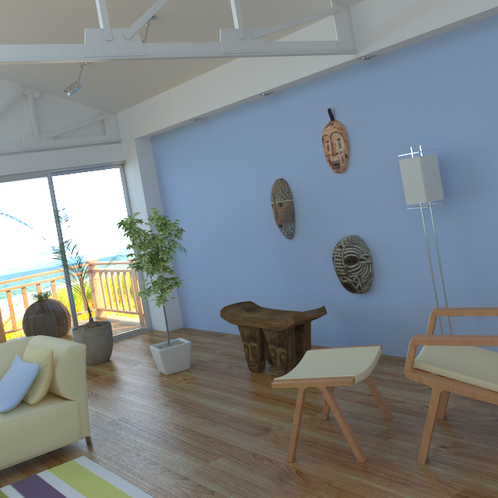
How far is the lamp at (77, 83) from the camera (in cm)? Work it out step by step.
Opposite edges: (86, 63), (67, 96)
Physical size ~ 36.0 cm
Size in pixels = sqrt((86 - 67)**2 + (96 - 63)**2) = 38 px
Focal length ~ 680 px
Distance = focal length * physical size / size in pixels = 680 * 36.0 / 38 = 644.2 cm
